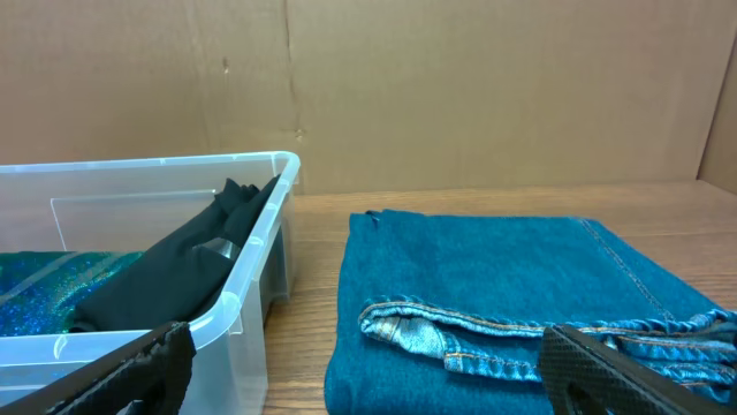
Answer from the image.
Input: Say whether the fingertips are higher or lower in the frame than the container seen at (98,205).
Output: The fingertips are lower in the frame.
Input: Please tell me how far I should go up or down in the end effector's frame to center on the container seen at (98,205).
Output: You'd move 10.4 cm down.
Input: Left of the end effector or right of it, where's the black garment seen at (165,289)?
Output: My answer: left.
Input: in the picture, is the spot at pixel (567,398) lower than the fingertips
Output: Yes.
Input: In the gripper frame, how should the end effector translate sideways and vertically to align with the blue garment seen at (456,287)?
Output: Go 7.8 cm right and 12.8 cm down.
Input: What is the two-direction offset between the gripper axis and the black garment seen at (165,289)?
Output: Shift 15.4 cm left and 10.5 cm down.
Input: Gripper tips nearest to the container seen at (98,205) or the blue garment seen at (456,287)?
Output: Pretty sure it's the blue garment.
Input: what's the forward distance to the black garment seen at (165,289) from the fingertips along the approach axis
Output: Roughly 15.9 cm.
